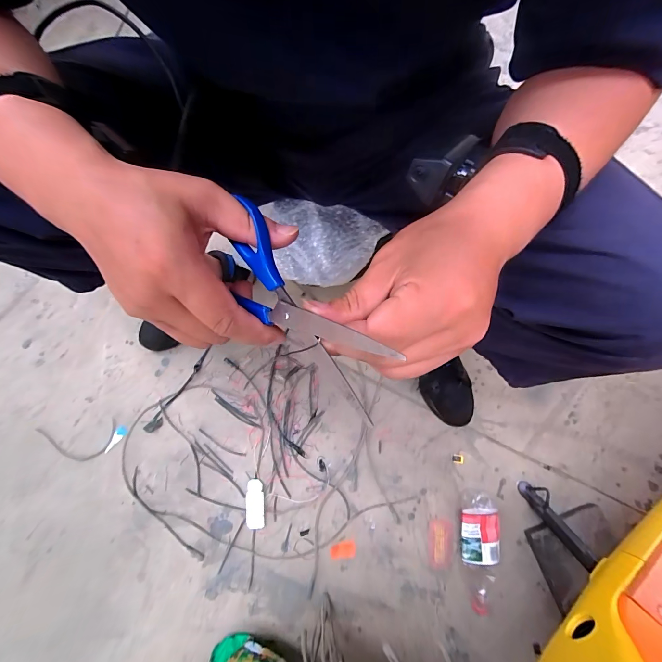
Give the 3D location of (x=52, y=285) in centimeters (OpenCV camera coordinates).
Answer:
(-63.7, -10.4, 73.5)

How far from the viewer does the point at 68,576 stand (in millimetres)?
634

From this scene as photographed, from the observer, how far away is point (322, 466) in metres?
0.676

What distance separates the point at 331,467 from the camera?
26.53 inches

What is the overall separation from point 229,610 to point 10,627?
1.334ft

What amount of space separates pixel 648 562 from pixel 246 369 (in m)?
0.719

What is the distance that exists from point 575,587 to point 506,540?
133 mm

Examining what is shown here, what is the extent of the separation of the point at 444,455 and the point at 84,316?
853mm

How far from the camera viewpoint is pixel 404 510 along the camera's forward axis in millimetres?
660

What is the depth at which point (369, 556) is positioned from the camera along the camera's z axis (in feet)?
2.110

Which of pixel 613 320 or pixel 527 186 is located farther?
pixel 613 320

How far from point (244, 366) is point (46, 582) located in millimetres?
555

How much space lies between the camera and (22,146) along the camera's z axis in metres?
0.186

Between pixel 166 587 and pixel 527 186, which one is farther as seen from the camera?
pixel 166 587

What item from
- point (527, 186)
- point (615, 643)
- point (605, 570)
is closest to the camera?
point (527, 186)

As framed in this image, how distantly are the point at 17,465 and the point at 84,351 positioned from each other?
0.846ft

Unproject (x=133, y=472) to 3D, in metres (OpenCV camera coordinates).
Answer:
(-0.409, 0.293, 0.665)

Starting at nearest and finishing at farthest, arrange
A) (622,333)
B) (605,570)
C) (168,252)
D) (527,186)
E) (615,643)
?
(168,252) < (527,186) < (622,333) < (615,643) < (605,570)

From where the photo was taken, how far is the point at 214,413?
69.9 centimetres

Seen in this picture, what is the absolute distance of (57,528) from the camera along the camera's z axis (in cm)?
64.5

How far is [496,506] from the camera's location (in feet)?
2.139

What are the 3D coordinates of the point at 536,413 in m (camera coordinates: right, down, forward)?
(0.451, 0.180, 0.704)

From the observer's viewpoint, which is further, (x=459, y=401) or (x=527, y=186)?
(x=459, y=401)
